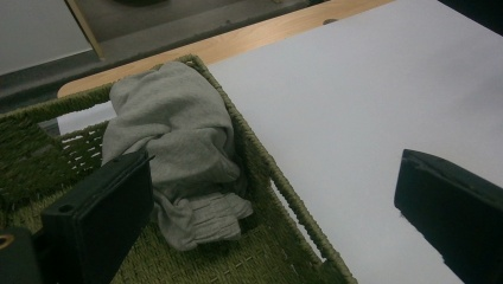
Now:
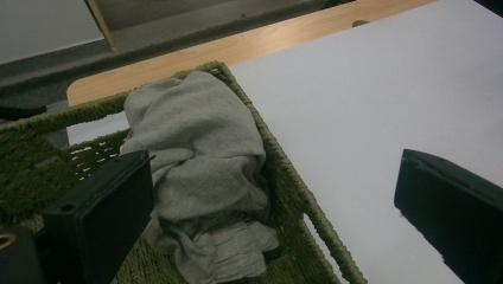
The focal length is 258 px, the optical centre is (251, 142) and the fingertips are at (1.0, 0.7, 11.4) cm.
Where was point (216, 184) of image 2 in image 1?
[189, 152]
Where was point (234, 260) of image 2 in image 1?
[210, 223]
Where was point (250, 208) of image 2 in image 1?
[225, 179]
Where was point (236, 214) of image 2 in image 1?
[213, 186]
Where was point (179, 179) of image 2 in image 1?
[157, 148]
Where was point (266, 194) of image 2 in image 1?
[239, 168]
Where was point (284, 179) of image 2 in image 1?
[250, 150]
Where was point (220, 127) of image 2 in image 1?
[191, 104]
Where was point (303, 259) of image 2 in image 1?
[276, 227]
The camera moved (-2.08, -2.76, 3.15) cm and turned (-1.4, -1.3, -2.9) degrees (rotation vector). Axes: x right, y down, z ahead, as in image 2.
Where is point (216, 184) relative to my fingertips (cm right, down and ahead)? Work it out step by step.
Match in image 1: (189, 152)
Lens distortion: small
With the camera's turn undone = (189, 152) rotated by (1.4, 1.3, 2.9) degrees = (195, 143)
Parallax in y = 143 − 184 = -41 px
Pixels from centre = 143 − 142 = 1 px
Depth = (focal length × move down − pixels from centre × move ahead) / parallax = (258 × (-2.76) − 1 × 3.15) / (-41) = (-712.08 − 3.15) / (-41) = -715.23 / (-41) = 17.4 cm
Right of the camera = (x − centre x) × depth / focal length = (216 − 251) × 17.4 / 258 = -2.4 cm
Down from the camera = (y − centre y) × depth / focal length = (184 − 142) × 17.4 / 258 = 2.8 cm
Offset = (right, down, depth) − fingertips = (-2.4, 2.8, 17.4) − (1.0, 0.7, 11.4) = (-3.4, 2.1, 6.0) cm
Between the fingers? no
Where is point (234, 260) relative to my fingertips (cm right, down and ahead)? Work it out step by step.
Match in image 1: (210, 223)
Lens distortion: small
With the camera's turn undone = (210, 223) rotated by (1.4, 1.3, 2.9) degrees = (212, 214)
Parallax in y = 214 − 260 = -46 px
Pixels from centre = 214 − 142 = 72 px
Depth = (focal length × move down − pixels from centre × move ahead) / parallax = (258 × (-2.76) − 72 × 3.15) / (-46) = (-712.08 − 226.8) / (-46) = -938.88 / (-46) = 20.4 cm
Right of the camera ≈ -1.4 cm
Down from the camera ≈ 9.5 cm
Offset = (right, down, depth) − fingertips = (-1.4, 9.5, 20.4) − (1.0, 0.7, 11.4) = (-2.4, 8.8, 9.0) cm
Between the fingers? no
